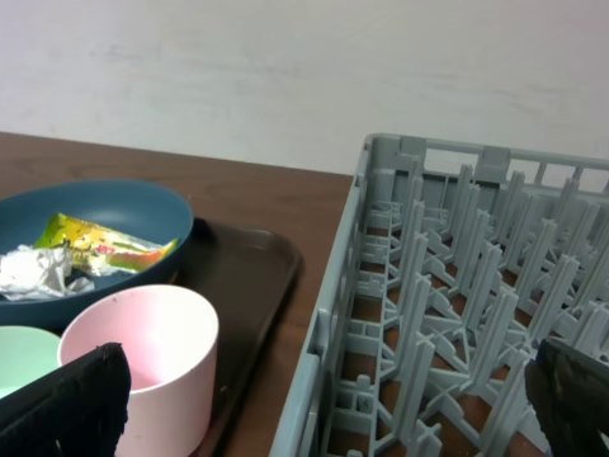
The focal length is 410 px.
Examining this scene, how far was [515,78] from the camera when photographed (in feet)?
1.672

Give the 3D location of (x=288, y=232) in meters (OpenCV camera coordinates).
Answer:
(-0.017, 0.005, 0.475)

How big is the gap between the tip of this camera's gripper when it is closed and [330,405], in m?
0.174

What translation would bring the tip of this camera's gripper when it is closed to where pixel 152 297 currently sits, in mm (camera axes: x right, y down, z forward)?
(-94, 7, 153)

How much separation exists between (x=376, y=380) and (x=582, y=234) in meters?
0.253

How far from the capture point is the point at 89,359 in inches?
3.26

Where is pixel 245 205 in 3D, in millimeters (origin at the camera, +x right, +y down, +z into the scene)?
(-74, -30, 529)

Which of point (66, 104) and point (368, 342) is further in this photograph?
point (66, 104)

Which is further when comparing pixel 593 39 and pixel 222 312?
pixel 593 39

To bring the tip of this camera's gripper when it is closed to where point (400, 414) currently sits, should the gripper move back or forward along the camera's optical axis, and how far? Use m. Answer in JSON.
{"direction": "forward", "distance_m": 0.143}

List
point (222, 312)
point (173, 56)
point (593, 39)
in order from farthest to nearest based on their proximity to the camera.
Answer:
point (173, 56), point (593, 39), point (222, 312)

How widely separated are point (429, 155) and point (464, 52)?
5.48 inches

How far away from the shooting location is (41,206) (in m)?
0.423

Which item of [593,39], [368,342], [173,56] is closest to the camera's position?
[368,342]

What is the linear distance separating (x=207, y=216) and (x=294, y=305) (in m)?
0.187

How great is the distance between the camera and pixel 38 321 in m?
0.289

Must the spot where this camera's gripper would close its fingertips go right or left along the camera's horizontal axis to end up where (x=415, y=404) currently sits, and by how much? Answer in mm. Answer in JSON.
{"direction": "right", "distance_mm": 59}

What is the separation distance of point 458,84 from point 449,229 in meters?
0.203

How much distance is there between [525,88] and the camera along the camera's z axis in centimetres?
51.2

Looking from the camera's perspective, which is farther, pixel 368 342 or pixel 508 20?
pixel 508 20

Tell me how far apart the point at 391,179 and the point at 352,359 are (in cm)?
25.5

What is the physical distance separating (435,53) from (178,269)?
40.7 centimetres

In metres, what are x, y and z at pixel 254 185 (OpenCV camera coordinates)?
(-0.069, -0.059, 0.579)

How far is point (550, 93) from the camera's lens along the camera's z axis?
50.9cm

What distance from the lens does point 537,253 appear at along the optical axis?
341 millimetres

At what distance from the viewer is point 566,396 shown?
8.0 cm

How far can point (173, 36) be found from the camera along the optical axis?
22.65 inches
